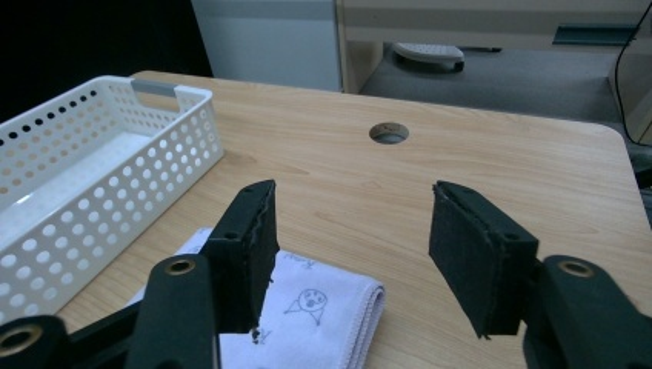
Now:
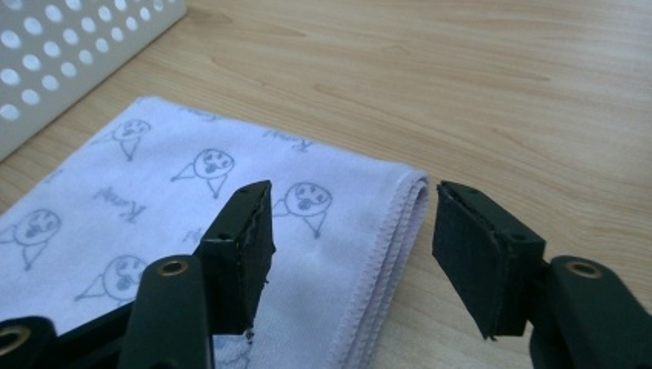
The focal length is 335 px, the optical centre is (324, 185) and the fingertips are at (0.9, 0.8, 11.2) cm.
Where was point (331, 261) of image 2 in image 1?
[327, 339]
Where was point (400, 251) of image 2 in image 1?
[367, 332]
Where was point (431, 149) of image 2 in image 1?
[394, 260]
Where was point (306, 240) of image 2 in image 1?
[312, 327]
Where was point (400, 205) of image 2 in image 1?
[365, 304]
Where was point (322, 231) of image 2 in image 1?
[321, 321]
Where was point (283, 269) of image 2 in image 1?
[299, 345]
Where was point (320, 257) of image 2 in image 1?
[320, 337]
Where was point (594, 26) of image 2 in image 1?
[509, 166]
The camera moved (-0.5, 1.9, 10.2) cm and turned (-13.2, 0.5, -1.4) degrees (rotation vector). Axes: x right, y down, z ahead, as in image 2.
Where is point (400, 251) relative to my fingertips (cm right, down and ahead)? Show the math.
Same point in image 1: (367, 332)
Lens distortion: small
With the camera's turn undone = (367, 332) rotated by (13.2, -0.5, 1.4) degrees = (359, 248)
Shift in x = 359 − 400 = -41 px
Pixels from centre = 359 − 324 = 35 px
Depth = (focal length × move right − pixels from centre × move ahead) / shift = (335 × (-0.5) − 35 × 10.2) / (-41) = (-167.5 − 357) / (-41) = -524.5 / (-41) = 12.8 cm
Right of the camera = (x − centre x) × depth / focal length = (400 − 324) × 12.8 / 335 = 2.9 cm
Down from the camera = (y − centre y) × depth / focal length = (251 − 185) × 12.8 / 335 = 2.5 cm
Offset = (right, down, depth) − fingertips = (2.9, 2.5, 12.8) − (0.9, 0.8, 11.2) = (2.0, 1.7, 1.6) cm
Would closing now pinch that exact spot? no
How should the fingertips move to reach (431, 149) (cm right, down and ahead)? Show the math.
Same point in image 1: (394, 260)
Lens distortion: small
With the camera's turn undone = (394, 260) rotated by (13.2, -0.5, 1.4) degrees = (388, 183)
Shift in x = 388 − 431 = -43 px
Pixels from centre = 388 − 324 = 64 px
Depth = (focal length × move right − pixels from centre × move ahead) / shift = (335 × (-0.5) − 64 × 10.2) / (-43) = (-167.5 − 652.8) / (-43) = -820.3 / (-43) = 19.1 cm
Right of the camera = (x − centre x) × depth / focal length = (431 − 324) × 19.1 / 335 = 6.1 cm
Down from the camera = (y − centre y) × depth / focal length = (149 − 185) × 19.1 / 335 = -2.1 cm
Offset = (right, down, depth) − fingertips = (6.1, -2.1, 19.1) − (0.9, 0.8, 11.2) = (5.2, -2.9, 7.9) cm
Would closing now pinch that exact spot? no
